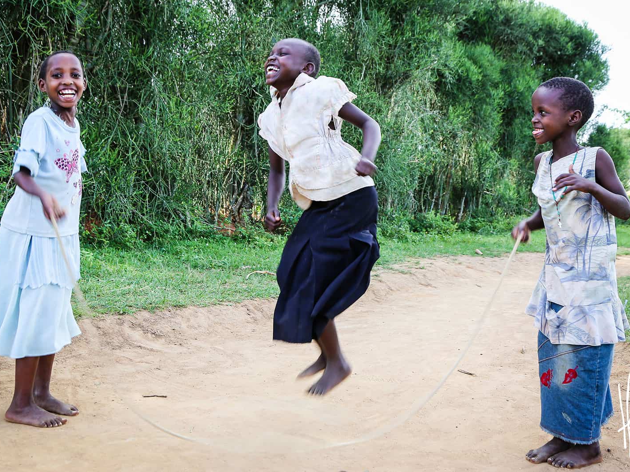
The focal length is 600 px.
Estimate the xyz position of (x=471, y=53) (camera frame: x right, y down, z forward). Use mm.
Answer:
(3526, -4126, 13468)

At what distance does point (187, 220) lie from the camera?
835cm

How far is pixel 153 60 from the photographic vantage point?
7542 mm

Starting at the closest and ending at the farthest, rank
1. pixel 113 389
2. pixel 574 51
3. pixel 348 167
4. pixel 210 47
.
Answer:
pixel 348 167
pixel 113 389
pixel 210 47
pixel 574 51

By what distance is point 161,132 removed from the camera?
7.73 meters

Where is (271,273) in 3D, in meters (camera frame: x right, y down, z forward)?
(-0.51, 0.44, 6.98)

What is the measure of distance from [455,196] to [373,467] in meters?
12.1

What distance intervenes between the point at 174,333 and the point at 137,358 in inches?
23.5

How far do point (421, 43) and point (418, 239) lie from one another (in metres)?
3.68

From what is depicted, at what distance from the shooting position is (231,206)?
31.3ft

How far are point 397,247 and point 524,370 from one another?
539 centimetres

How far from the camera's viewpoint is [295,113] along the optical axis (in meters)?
3.01

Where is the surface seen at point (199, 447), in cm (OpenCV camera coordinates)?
(-58, 105, 298)

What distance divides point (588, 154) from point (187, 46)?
6309 mm

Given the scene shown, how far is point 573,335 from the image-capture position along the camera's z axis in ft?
9.23

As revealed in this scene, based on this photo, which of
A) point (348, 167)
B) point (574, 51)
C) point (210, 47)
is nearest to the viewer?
point (348, 167)

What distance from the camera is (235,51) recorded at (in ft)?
28.0

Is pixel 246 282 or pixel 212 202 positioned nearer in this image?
pixel 246 282

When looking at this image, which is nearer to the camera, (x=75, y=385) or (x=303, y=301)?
(x=303, y=301)

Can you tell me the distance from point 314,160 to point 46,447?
190 centimetres

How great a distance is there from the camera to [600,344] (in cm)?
277

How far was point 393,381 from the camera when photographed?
13.6ft
